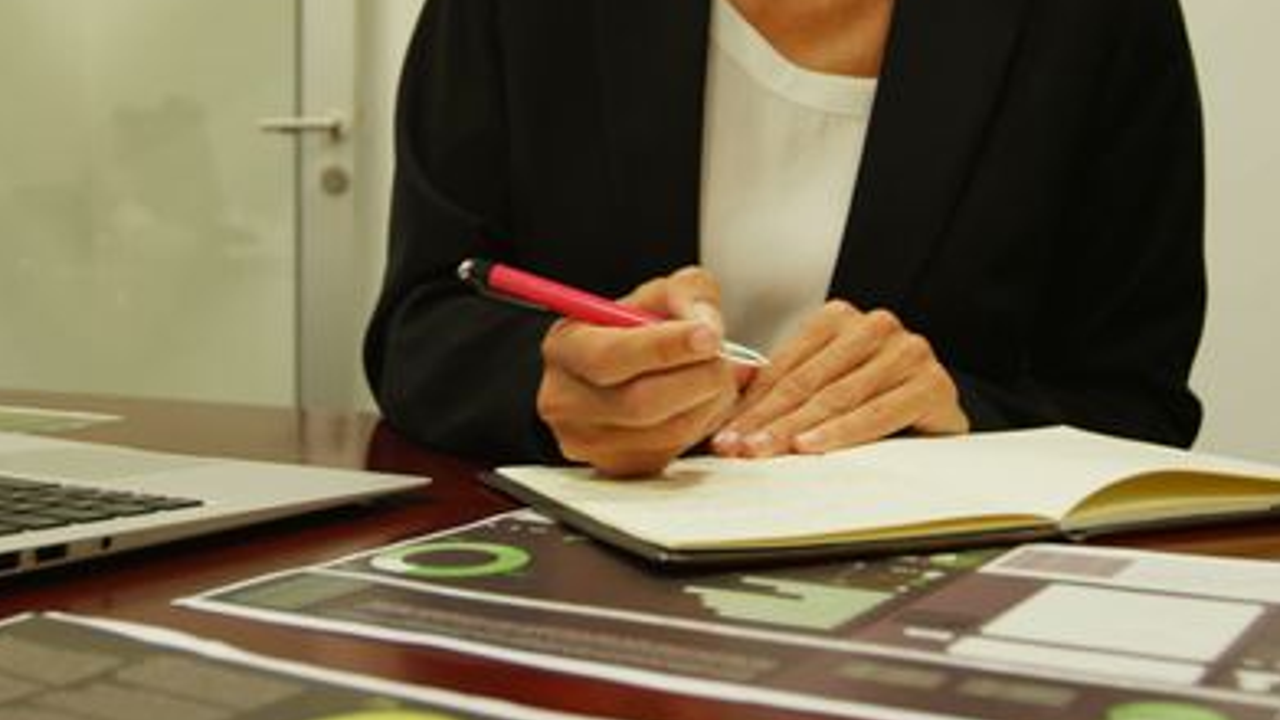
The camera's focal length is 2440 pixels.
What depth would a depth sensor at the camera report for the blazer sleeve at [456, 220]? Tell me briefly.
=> 128 centimeters from the camera.
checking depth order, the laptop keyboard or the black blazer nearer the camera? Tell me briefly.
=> It looks like the laptop keyboard is nearer.
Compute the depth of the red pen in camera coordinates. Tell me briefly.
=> 98 centimeters from the camera.
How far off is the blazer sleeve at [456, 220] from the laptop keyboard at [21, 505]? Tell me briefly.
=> It comes to 42 centimeters.
